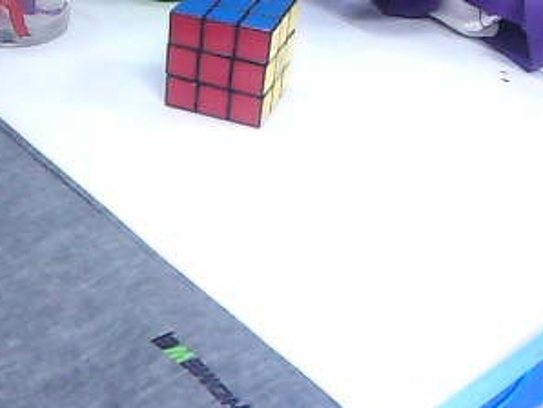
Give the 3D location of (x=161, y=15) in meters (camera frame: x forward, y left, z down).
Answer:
(0.566, 0.076, -0.131)

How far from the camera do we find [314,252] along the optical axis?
1.207ft

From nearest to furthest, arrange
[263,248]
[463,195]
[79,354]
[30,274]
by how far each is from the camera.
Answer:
1. [79,354]
2. [30,274]
3. [263,248]
4. [463,195]

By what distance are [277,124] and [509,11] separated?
0.649 feet

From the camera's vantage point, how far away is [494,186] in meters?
0.431

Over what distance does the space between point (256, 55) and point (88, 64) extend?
0.121m

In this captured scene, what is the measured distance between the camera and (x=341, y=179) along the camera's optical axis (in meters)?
0.419

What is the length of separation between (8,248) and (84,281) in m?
0.036

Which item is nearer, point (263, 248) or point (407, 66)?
point (263, 248)

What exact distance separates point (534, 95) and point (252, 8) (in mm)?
195

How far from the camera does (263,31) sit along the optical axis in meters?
0.423

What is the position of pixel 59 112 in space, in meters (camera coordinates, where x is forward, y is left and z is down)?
(0.442, 0.115, -0.050)

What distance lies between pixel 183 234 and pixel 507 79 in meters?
0.273

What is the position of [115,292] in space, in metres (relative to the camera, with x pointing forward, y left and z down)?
(0.297, 0.056, 0.032)

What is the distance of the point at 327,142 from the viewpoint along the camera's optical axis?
449mm

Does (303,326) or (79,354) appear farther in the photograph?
(303,326)

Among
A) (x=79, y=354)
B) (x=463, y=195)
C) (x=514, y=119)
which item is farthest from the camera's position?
(x=514, y=119)

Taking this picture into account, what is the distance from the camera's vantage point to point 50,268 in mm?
304

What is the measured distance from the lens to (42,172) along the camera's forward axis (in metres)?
0.358

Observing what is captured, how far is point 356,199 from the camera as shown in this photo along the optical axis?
1.334 feet

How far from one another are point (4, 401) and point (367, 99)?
30.9cm

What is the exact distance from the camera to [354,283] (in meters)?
0.354

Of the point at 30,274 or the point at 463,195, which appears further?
the point at 463,195
